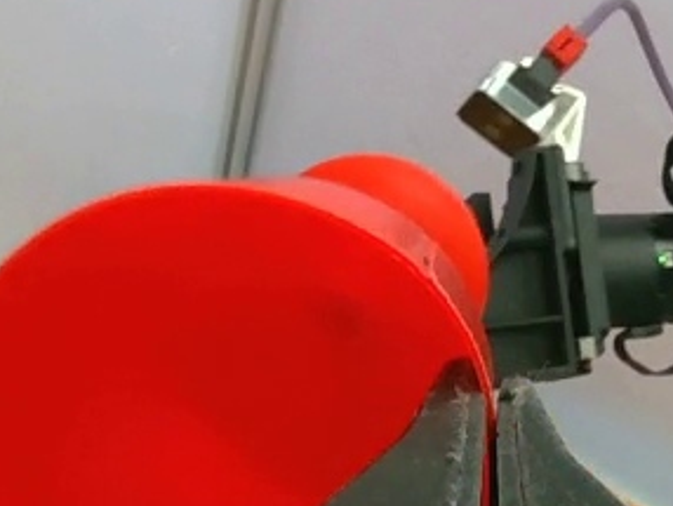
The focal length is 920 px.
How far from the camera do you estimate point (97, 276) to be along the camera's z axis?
5.75 inches

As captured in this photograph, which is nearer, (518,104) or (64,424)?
(64,424)

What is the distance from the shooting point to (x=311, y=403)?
0.149 m

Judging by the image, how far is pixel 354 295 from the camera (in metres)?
0.142

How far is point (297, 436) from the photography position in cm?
15.0

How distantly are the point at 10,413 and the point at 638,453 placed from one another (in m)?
0.845

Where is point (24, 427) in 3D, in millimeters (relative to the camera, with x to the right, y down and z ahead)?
(-46, 26, 148)

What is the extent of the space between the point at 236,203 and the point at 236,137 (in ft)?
2.893

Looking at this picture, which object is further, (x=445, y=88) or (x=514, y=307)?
(x=445, y=88)

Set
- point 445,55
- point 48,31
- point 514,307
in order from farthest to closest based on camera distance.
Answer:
point 445,55, point 48,31, point 514,307

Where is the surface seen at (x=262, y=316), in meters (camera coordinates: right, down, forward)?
(-0.011, 0.010, 0.146)

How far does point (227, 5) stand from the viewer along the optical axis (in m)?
0.912

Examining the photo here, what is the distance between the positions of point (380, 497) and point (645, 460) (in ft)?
2.874

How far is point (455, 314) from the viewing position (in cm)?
13.8

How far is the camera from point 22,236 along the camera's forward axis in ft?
2.764

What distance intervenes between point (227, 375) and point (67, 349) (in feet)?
0.079

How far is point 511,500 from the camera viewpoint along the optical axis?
91 millimetres

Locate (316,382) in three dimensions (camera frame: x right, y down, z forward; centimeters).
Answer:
(-0.3, 2.0, 14.8)

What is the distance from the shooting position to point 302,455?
0.151 meters

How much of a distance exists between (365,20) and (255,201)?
76.7cm

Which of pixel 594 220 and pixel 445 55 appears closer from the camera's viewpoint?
pixel 594 220

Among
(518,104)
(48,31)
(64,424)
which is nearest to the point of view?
(64,424)

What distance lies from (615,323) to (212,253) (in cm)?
31.1
